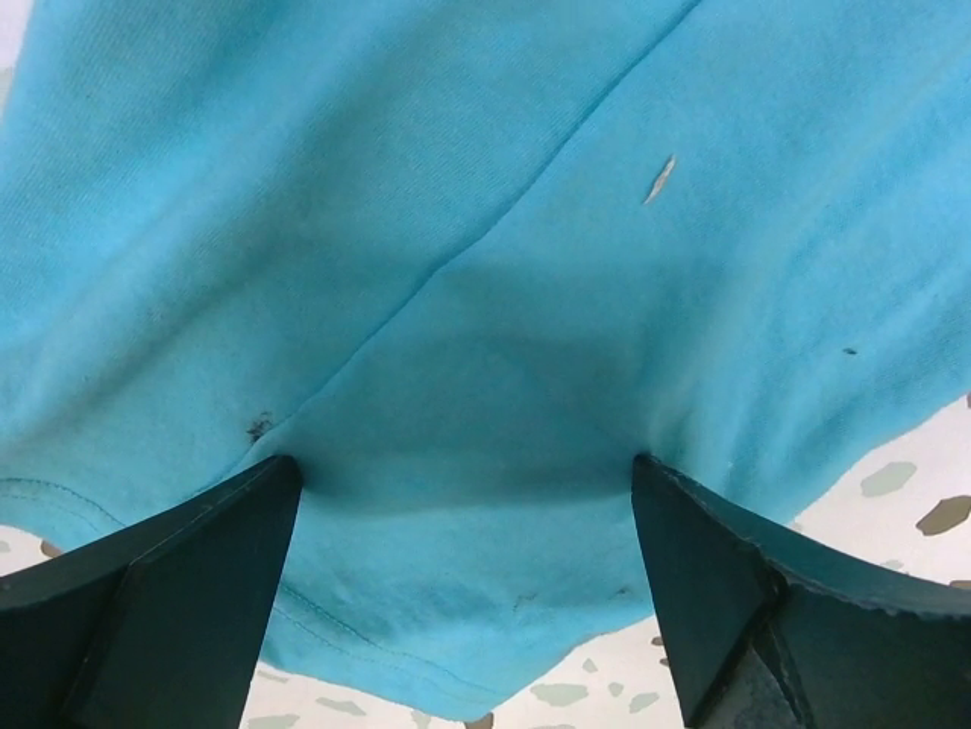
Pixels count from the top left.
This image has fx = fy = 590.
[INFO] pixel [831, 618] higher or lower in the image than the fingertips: lower
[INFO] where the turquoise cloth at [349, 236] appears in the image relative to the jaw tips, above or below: above
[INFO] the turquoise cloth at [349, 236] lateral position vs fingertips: 2.1 cm left
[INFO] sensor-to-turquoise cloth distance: 11.9 cm
